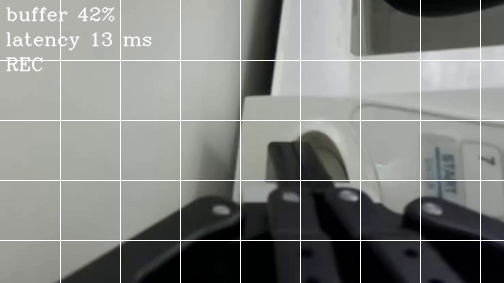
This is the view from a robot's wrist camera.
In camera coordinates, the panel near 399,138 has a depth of 18.5cm.
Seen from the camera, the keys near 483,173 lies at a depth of 17.4cm.
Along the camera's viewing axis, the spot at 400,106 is 19.0cm out.
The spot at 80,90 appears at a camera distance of 12.3cm.
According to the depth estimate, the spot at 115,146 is 14.0cm from the camera.
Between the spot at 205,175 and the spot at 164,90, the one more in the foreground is the spot at 164,90.
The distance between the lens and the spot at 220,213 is 11.7cm.
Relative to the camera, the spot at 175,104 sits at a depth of 17.8cm.
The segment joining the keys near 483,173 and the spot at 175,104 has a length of 10.5cm.
